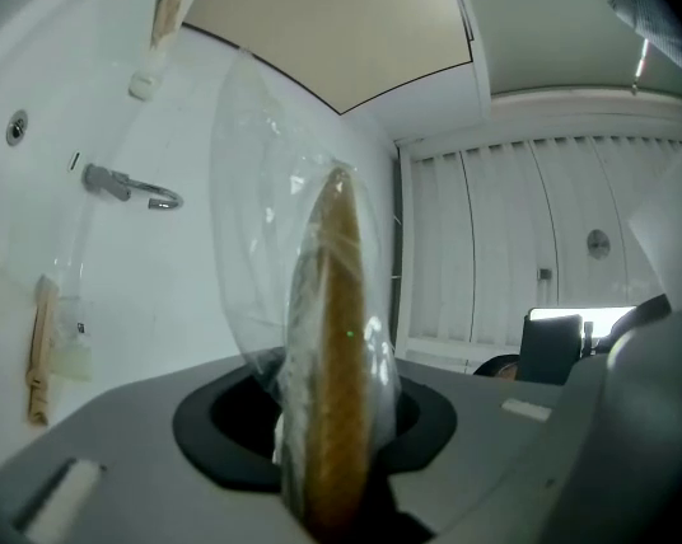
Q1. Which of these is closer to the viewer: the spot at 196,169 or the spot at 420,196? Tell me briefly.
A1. The nearer one is the spot at 196,169.

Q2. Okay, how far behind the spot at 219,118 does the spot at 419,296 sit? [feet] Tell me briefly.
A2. Roughly 4 ft farther from the camera.

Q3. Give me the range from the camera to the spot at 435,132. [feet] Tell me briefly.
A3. 5 ft from the camera.

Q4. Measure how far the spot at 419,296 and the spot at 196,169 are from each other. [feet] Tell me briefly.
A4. ~6 ft

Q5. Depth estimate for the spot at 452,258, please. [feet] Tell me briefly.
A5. Maybe 5 ft.

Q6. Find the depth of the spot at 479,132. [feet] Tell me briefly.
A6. The spot at 479,132 sits about 5 ft away.

